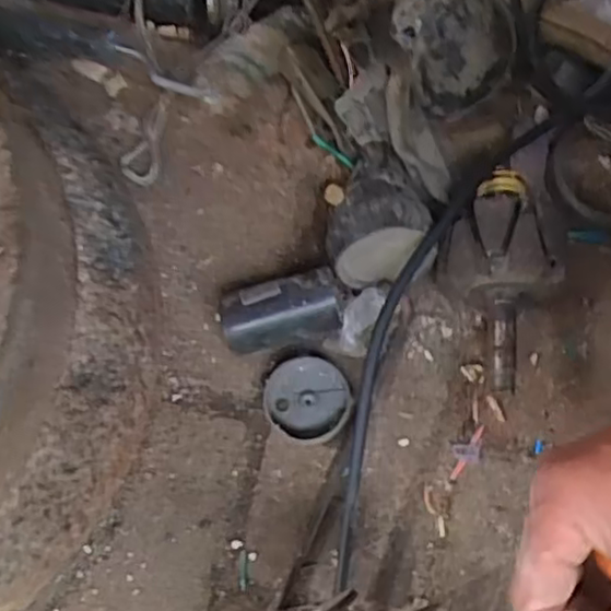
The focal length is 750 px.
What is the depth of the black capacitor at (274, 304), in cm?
48.7
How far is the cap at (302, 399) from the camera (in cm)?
48.1
